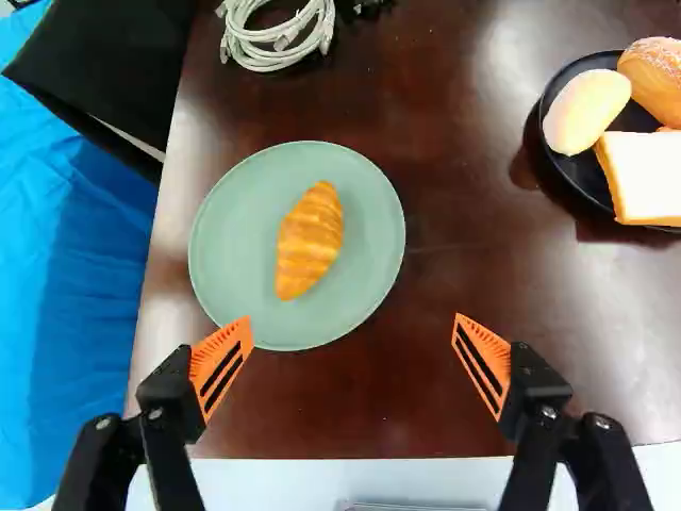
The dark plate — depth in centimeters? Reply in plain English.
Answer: 28.1 cm.
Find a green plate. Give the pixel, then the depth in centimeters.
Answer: <226, 249>, 31.0 cm
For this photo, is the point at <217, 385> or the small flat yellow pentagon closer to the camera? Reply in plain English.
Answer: I can't answer that: there isn't a small flat yellow pentagon in the photo.
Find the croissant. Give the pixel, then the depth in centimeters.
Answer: <310, 241>, 26.1 cm
